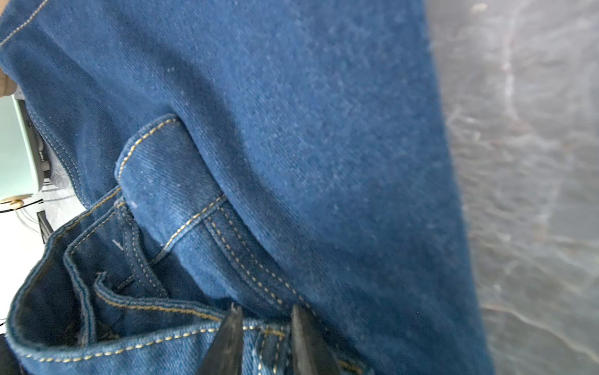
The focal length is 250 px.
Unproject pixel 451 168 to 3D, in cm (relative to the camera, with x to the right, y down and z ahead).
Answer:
(3.8, -0.5, 7.0)

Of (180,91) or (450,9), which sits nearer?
(450,9)

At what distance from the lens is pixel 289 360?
0.304 feet

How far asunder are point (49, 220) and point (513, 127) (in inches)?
24.53

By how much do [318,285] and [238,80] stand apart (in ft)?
0.235

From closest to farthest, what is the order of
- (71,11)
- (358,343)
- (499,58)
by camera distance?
(499,58) → (358,343) → (71,11)

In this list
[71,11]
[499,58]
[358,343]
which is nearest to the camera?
[499,58]

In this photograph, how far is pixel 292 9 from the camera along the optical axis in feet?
0.221

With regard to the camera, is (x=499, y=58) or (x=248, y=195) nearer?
(x=499, y=58)

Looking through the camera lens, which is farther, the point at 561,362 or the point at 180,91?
the point at 180,91

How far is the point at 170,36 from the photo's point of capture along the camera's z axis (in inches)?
3.69

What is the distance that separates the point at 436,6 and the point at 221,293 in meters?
0.113

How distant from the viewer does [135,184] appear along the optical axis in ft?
0.353

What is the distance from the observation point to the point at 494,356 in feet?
0.249

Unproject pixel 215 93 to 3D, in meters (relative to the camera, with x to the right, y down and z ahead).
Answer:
(-0.032, -0.033, 0.091)

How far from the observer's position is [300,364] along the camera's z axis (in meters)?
0.075

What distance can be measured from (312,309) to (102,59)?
0.143 metres

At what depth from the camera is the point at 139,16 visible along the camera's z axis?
3.84 inches

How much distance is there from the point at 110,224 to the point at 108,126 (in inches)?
2.19

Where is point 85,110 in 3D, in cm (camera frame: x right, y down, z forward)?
(-13.5, -4.5, 14.3)

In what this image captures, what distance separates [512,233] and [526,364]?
0.103 feet

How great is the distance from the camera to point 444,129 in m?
0.067

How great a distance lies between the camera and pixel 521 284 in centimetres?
6.9
